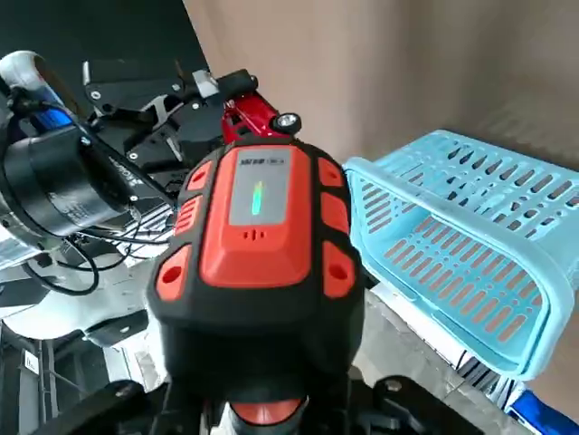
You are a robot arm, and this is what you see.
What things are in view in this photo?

An orange-and-black device, a light blue slotted basket, and black and silver machine parts with cables are in view.

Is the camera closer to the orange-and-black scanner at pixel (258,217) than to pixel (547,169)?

Yes

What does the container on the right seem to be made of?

Molded plastic

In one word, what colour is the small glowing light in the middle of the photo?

Green

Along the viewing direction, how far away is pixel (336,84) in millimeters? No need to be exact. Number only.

710

